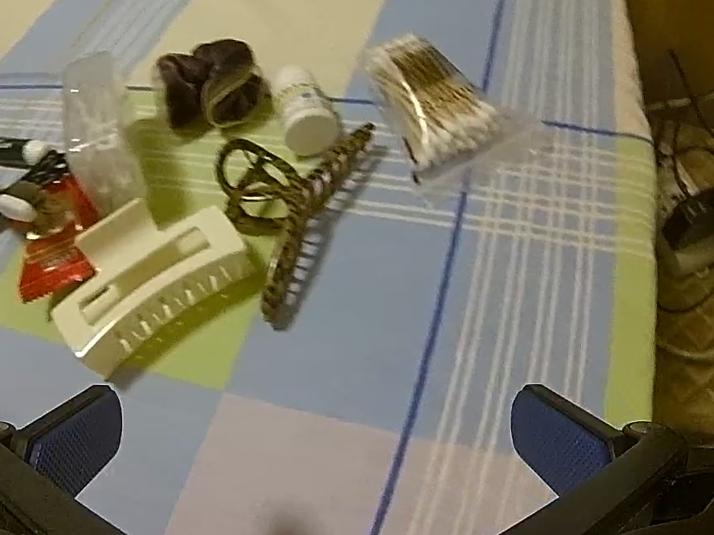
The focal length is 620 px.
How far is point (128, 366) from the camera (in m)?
0.263
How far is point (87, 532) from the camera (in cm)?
6.4
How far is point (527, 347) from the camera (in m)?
0.239
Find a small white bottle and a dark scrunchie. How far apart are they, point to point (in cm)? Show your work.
Small white bottle: at (309, 119), depth ≈ 30.1 cm
Dark scrunchie: at (213, 86), depth ≈ 32.1 cm
Offset in the image plane ≈ 5.7 cm
Depth offset = 32.1 - 30.1 = 2.0 cm
Distance = √(offset in the image plane² + depth offset²) = √(5.7² + 2.0²) = 6.0 cm
